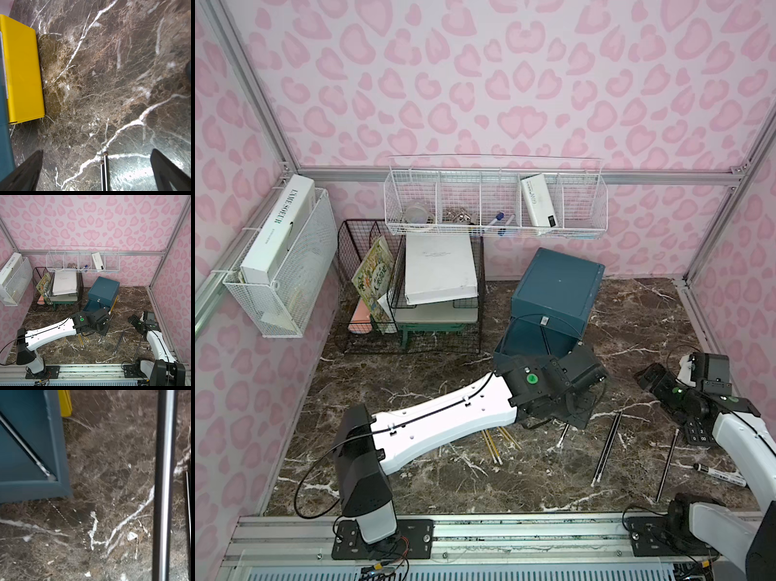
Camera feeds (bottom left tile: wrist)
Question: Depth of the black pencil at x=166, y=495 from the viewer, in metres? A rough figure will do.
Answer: 0.07 metres.

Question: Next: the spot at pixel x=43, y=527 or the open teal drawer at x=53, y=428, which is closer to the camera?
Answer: The open teal drawer at x=53, y=428.

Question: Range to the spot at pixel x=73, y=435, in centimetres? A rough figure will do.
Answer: 31 centimetres.

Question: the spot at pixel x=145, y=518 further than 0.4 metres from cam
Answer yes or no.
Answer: No.

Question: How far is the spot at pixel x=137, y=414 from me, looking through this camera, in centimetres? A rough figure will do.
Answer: 31 centimetres.

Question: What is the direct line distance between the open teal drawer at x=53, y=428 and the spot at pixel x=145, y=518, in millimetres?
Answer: 166 millimetres.

